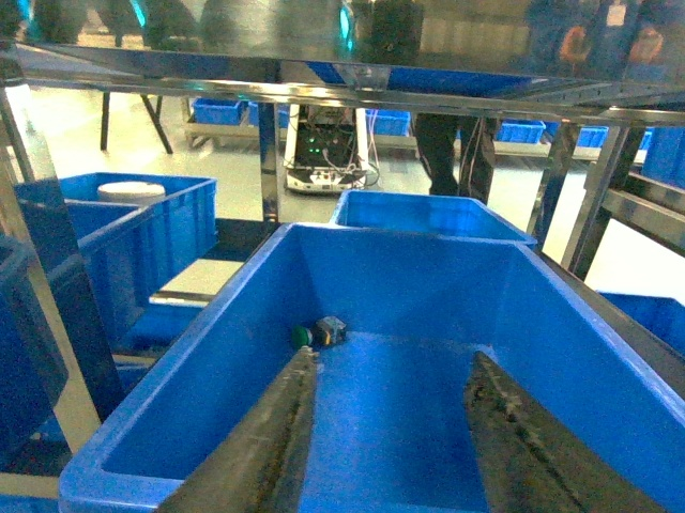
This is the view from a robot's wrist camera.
the green button at (318, 332) depth value - 0.646 m
the spot at (44, 289) range from camera - 0.295 m
closest between the spot at (273, 259) and the spot at (485, 461) - the spot at (485, 461)
depth reading for the spot at (610, 136) - 0.897 m
the spot at (492, 319) observed depth - 0.660 m
viewer distance to the spot at (404, 216) - 1.080 m
Distance (the green button at (318, 332), the spot at (485, 461)) - 0.569 m
